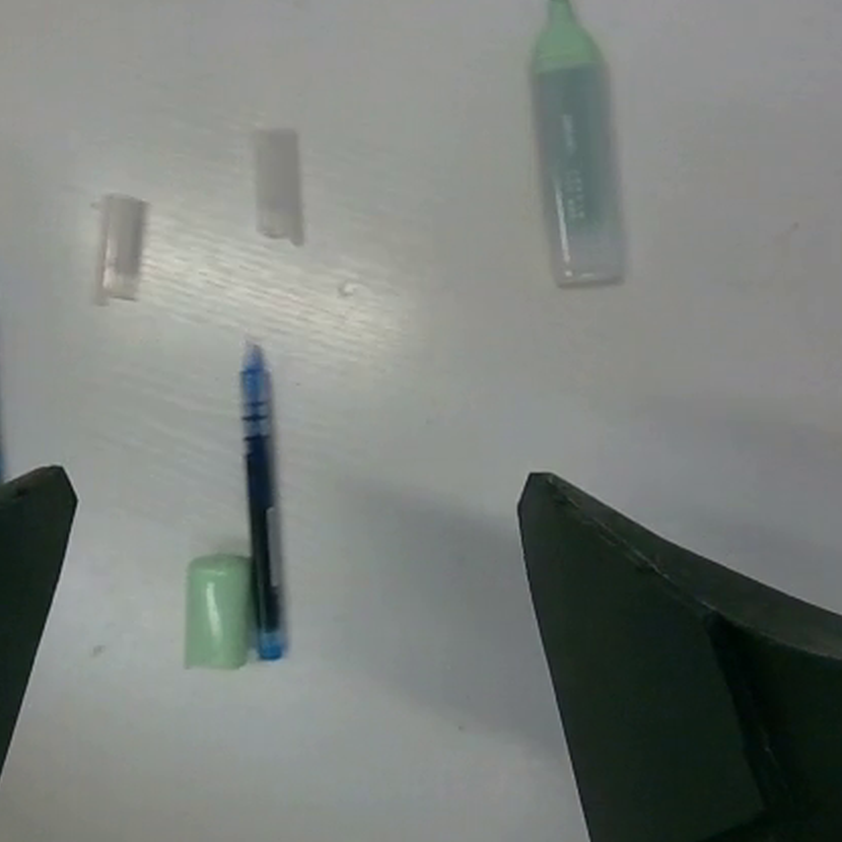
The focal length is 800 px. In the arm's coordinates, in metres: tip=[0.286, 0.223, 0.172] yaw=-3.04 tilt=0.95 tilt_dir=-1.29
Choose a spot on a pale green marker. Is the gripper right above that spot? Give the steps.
Pale green marker: pixel (569, 74)
Going straight down, the gripper lands at: (407, 461)
Gap right in the image ~ 0.058 m
Gap up in the image ~ 0.136 m
Image right, in the arm's axes = (cos(yaw), sin(yaw)) = (cos(-3.04), sin(-3.04)) = (-0.995, -0.101)
Image up, in the arm's axes = (-sin(yaw), cos(yaw)) = (0.101, -0.995)
Move = gap right * image right + gap up * image up = 0.058 * (-0.995, -0.101) + 0.136 * (0.101, -0.995) = (-0.044, -0.141) m
New position = tip + move = (0.286, 0.223) + (-0.044, -0.141) = (0.242, 0.082) m
Distance to move = sqrt((-0.044)**2 + (-0.141)**2) = 0.148 m
Lined up (within 0.02 m)? 0.148 >= 0.02, so no
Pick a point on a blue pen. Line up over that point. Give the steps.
Blue pen: pixel (256, 382)
Going straight down, the gripper lands at: (407, 461)
Gap right in the image ~ -0.056 m
Gap up in the image ~ 0.030 m
Image right, in the arm's axes = (cos(yaw), sin(yaw)) = (cos(-3.04), sin(-3.04)) = (-0.995, -0.101)
Image up, in the arm's axes = (-sin(yaw), cos(yaw)) = (0.101, -0.995)
Move = gap right * image right + gap up * image up = -0.056 * (-0.995, -0.101) + 0.030 * (0.101, -0.995) = (0.059, -0.024) m
New position = tip + move = (0.286, 0.223) + (0.059, -0.024) = (0.345, 0.199) m
Distance to move = sqrt(0.059**2 + (-0.024)**2) = 0.064 m
Lined up already (within 0.02 m)? 0.064 >= 0.02, so no
